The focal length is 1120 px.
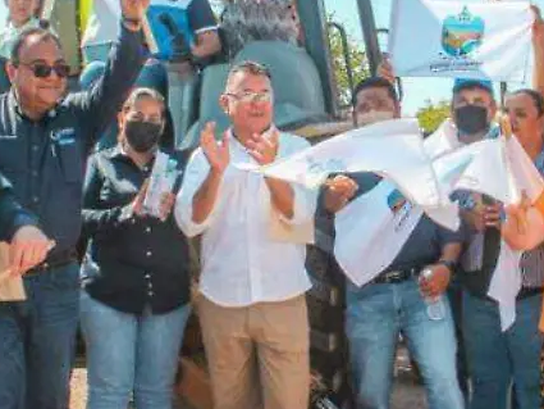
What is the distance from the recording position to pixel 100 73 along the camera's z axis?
5.18 m

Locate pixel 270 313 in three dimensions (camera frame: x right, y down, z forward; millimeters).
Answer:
(-3, 444, 4604)

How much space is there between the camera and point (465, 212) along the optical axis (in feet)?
16.4

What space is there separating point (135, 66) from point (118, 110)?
347mm

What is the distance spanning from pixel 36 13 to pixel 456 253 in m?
2.93

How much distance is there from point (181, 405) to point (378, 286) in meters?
1.88

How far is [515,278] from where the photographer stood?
4.74 m

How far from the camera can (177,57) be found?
5742 millimetres

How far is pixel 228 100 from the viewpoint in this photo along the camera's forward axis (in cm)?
460

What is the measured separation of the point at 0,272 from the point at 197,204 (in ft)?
2.74

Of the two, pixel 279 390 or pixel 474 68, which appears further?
pixel 474 68

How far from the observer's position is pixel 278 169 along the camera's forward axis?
4249 mm

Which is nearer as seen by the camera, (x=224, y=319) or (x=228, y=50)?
(x=224, y=319)

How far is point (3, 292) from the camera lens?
4.19m

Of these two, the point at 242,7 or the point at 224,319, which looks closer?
the point at 224,319

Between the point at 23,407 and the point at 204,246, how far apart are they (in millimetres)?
955

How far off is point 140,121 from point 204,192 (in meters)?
0.53

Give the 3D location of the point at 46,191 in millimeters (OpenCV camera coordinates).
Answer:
(-876, -51, 4459)

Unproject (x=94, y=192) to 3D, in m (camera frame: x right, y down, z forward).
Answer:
(-0.75, -0.05, 4.85)

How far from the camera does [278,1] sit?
6.03 metres

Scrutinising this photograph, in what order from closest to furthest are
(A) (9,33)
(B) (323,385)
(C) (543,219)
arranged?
(C) (543,219)
(B) (323,385)
(A) (9,33)

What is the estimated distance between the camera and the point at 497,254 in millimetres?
4935

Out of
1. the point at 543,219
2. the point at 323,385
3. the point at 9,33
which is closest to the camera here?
the point at 543,219
